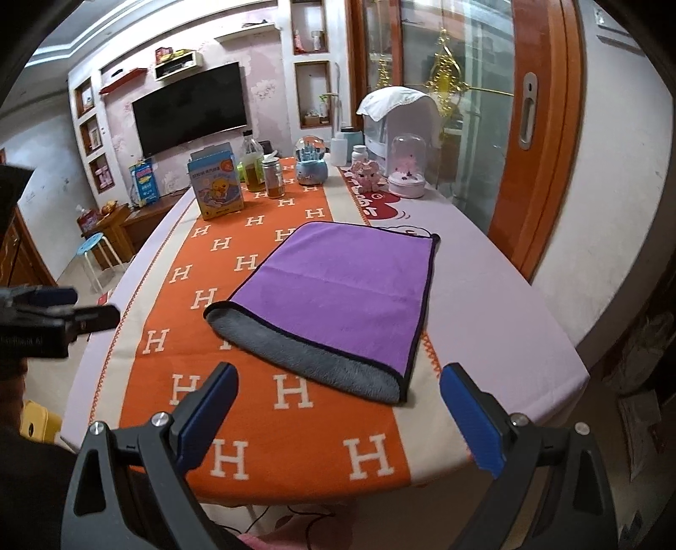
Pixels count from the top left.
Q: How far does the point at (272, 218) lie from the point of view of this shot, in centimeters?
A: About 59.4 centimeters.
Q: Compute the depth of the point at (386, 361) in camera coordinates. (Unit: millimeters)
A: 300 millimeters from the camera.
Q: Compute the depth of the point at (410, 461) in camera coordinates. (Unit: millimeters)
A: Estimated at 214 millimeters.
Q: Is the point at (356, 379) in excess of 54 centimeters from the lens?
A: No.
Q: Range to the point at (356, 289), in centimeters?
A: Approximately 39.5 centimeters.
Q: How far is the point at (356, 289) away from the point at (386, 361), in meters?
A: Around 0.133 meters.
